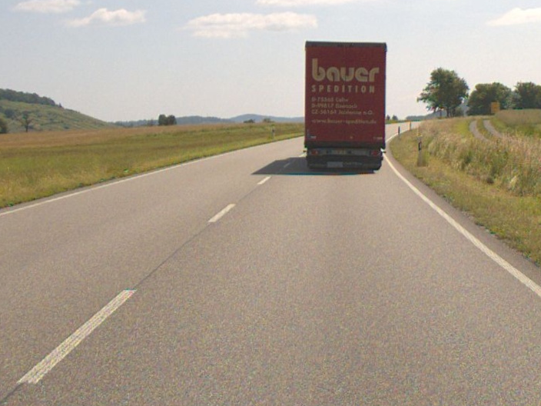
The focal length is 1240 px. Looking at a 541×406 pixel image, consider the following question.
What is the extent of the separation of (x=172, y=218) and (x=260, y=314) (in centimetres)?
986

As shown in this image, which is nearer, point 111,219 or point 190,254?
point 190,254

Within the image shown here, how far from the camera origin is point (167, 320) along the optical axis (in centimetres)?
969

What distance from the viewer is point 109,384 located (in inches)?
291

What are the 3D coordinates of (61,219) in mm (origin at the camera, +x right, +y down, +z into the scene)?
(-3372, 242, 20314)

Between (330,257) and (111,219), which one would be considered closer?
(330,257)

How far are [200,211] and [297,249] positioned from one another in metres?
6.79

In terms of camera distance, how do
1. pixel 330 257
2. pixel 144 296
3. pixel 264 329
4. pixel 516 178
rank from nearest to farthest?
1. pixel 264 329
2. pixel 144 296
3. pixel 330 257
4. pixel 516 178

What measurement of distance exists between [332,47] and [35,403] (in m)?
31.7

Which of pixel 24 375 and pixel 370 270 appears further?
pixel 370 270

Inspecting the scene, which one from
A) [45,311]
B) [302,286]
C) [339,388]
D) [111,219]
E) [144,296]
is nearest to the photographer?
[339,388]

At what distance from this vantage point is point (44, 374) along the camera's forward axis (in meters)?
7.66

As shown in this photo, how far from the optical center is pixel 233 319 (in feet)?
32.1

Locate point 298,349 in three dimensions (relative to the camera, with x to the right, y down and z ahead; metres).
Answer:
(0.19, 0.94, 8.51)

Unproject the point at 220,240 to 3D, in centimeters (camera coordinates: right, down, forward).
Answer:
(-65, 46, 1607)

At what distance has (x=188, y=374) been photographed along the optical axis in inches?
302

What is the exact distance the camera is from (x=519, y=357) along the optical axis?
819cm

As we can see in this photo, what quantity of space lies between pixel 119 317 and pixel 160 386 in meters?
2.58

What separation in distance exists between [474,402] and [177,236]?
10286 mm

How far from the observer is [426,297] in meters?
11.0

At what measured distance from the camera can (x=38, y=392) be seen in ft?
23.4

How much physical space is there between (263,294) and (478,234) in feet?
22.4

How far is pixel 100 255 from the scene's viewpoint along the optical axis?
14.5 metres
